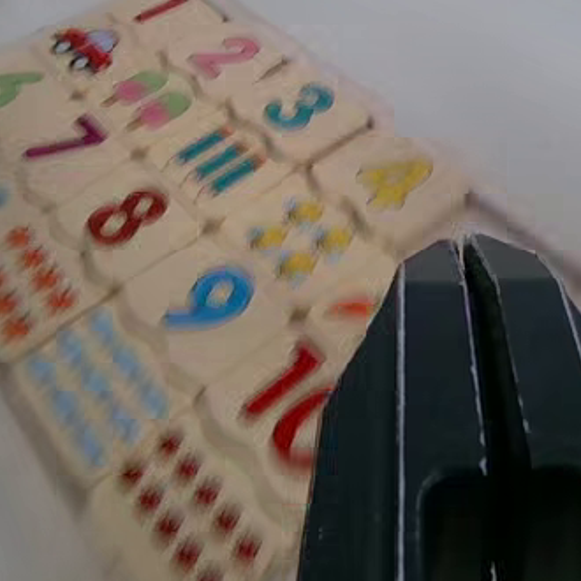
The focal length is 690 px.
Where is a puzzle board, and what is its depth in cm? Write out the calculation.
Pixel: (161, 217)
Edges: (23, 430), (365, 95)
Size in pixels = √((365 − 23)² + (430 − 95)²) = 479 px
Actual size ≈ 12.4 cm
Distance from the camera = focal length × actual size ÷ size in pixels = 690 × 12.4 ÷ 479 = 17.9 cm
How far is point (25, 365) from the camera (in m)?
0.151
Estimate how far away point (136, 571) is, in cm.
12.5
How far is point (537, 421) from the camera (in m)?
0.061
